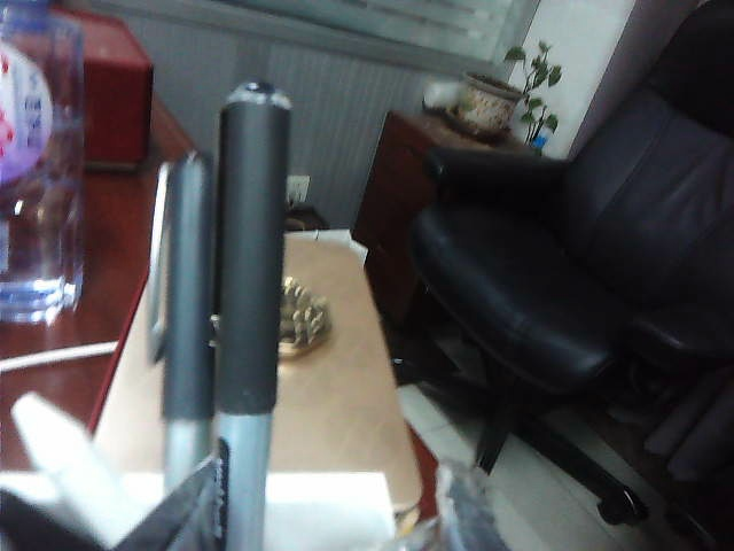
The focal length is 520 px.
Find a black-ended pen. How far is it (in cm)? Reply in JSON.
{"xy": [256, 114], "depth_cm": 8.4}
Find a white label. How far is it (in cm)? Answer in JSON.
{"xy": [26, 108], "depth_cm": 22.9}
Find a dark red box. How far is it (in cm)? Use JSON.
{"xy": [118, 68], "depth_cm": 40.4}
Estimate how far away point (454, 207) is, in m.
1.25
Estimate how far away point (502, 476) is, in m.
1.33
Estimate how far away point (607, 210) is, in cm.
123.8
